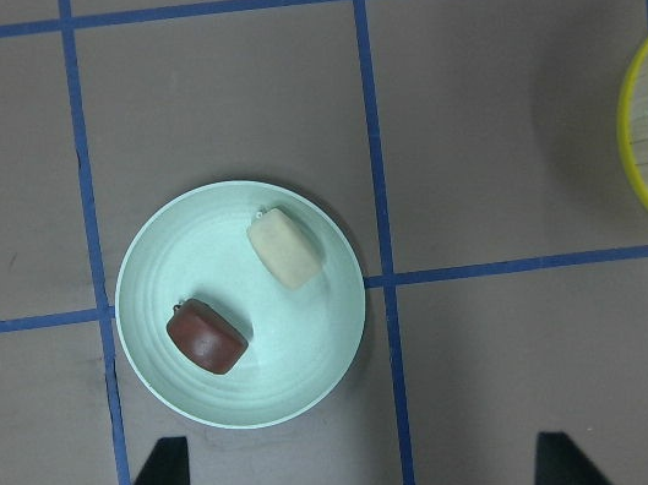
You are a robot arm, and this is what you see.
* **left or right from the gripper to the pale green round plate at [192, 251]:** Left
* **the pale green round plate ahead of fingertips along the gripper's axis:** 32 cm
